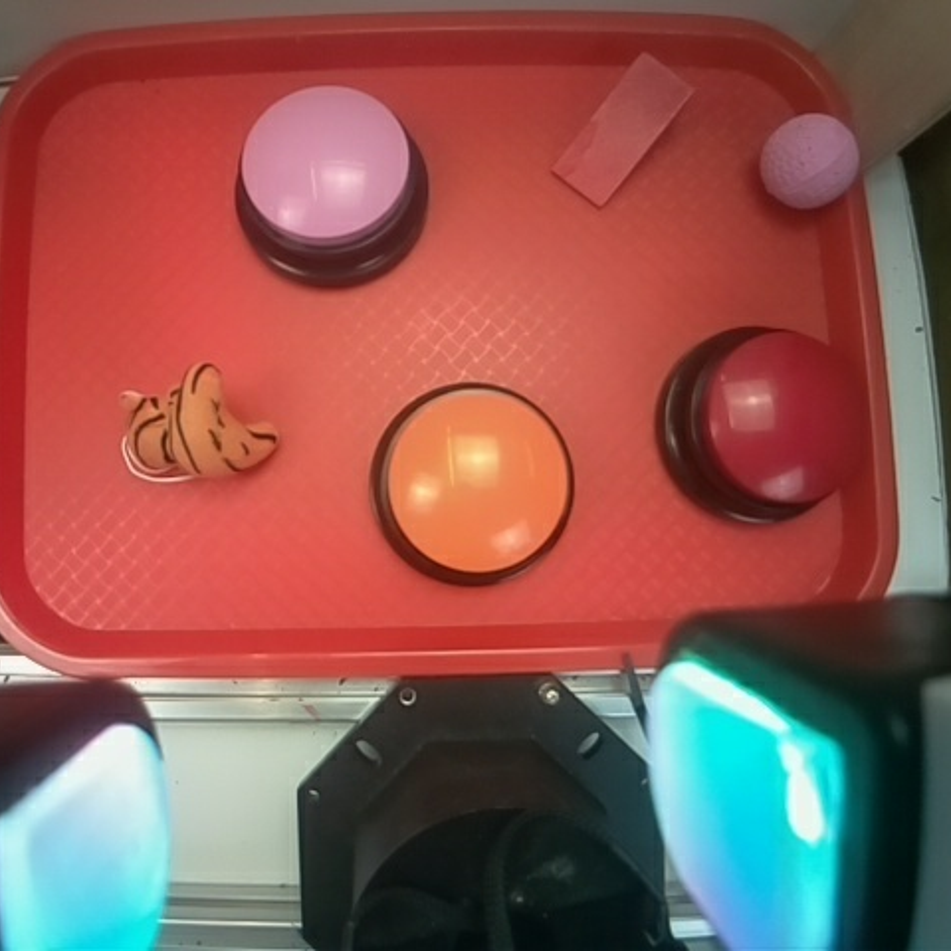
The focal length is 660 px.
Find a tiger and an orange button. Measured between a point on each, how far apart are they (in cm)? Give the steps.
Tiger: at (201, 426), depth ≈ 24.9 cm
Orange button: at (474, 484), depth ≈ 25.8 cm
Difference across the image ≈ 10.7 cm
Depth difference = 25.8 - 24.9 = 0.9 cm
Total distance = √(difference across the image² + depth difference²) = √(10.7² + 0.9²) = 10.7 cm
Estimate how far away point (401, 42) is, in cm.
30.2
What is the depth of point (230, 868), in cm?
28.2
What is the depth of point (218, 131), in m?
0.305
